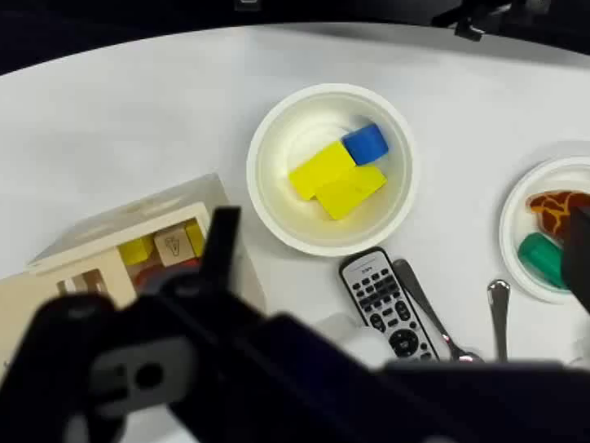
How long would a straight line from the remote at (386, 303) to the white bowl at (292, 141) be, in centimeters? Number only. 18.2
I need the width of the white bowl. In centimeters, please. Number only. 14.9
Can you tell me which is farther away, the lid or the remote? remote
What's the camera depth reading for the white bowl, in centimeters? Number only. 58.0
